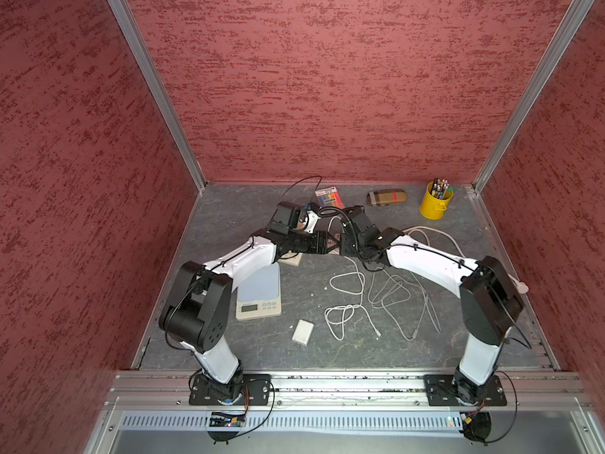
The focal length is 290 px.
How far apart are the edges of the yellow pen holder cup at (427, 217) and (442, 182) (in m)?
0.18
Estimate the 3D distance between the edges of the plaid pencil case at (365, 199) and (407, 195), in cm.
17.6
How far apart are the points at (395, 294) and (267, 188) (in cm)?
66.4
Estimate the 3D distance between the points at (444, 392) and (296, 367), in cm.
39.2
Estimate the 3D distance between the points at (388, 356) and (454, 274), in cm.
42.4
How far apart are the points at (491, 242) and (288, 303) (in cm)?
79.0
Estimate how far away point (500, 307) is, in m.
0.50
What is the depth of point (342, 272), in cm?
97.7
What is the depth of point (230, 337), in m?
0.84
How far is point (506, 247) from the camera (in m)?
1.09
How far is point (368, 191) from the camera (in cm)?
117.8
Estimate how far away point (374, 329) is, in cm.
85.4
